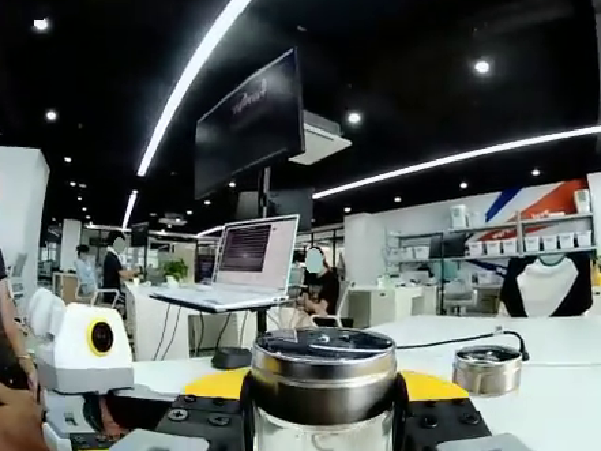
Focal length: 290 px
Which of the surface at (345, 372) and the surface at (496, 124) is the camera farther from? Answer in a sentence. Comparing the surface at (496, 124) and the surface at (345, 372), the more distant object is the surface at (496, 124).
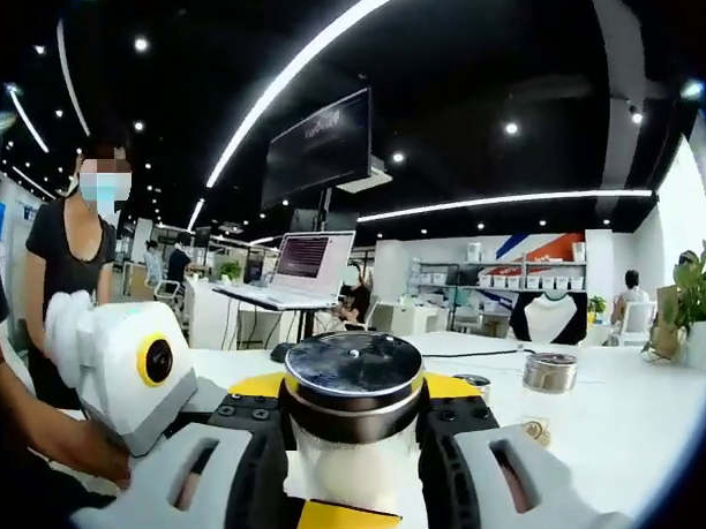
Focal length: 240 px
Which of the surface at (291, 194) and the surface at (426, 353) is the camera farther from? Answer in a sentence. Comparing the surface at (426, 353) and the surface at (291, 194), the more distant object is the surface at (291, 194).
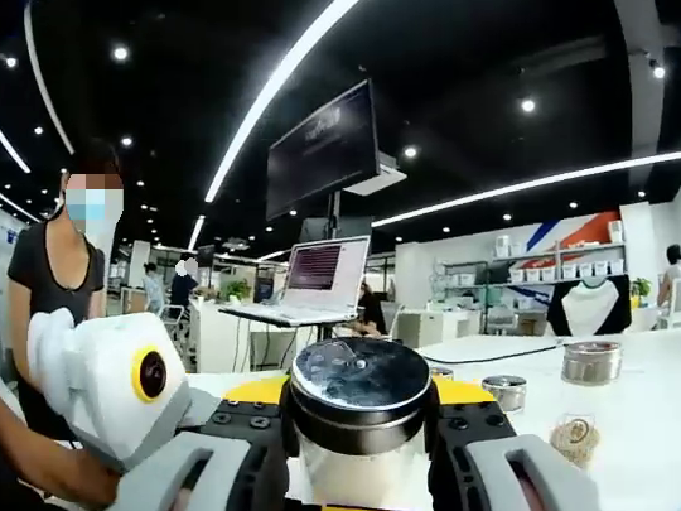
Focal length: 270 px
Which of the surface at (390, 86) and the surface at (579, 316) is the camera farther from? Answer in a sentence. Comparing the surface at (579, 316) and the surface at (390, 86), the more distant object is the surface at (390, 86).
